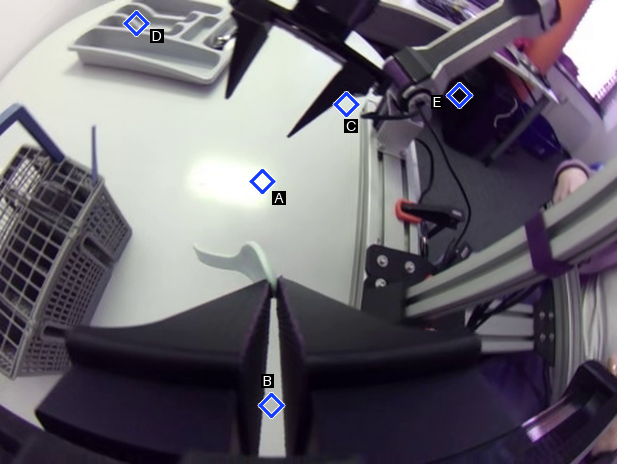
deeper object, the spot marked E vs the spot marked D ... the spot marked E
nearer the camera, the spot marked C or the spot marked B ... the spot marked B
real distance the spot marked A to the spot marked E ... 1840 mm
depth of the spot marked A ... 397 mm
